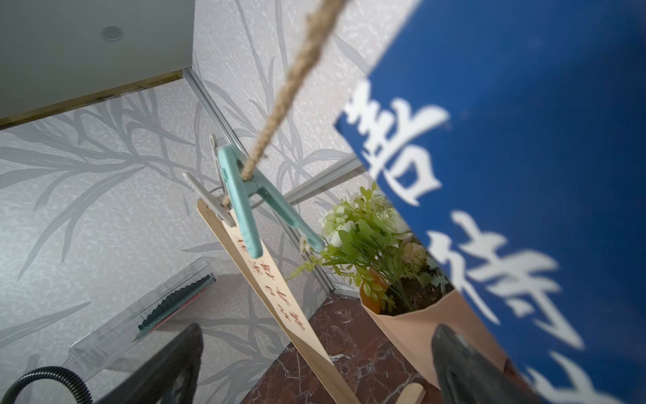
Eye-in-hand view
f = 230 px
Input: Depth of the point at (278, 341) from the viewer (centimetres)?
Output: 82.0
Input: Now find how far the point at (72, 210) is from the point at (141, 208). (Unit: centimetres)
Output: 15.1
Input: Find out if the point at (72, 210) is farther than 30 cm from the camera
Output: Yes.
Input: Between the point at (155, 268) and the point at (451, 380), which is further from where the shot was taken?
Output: point at (155, 268)
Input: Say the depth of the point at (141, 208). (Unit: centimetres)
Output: 69.4
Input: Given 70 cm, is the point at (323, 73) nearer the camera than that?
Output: Yes.
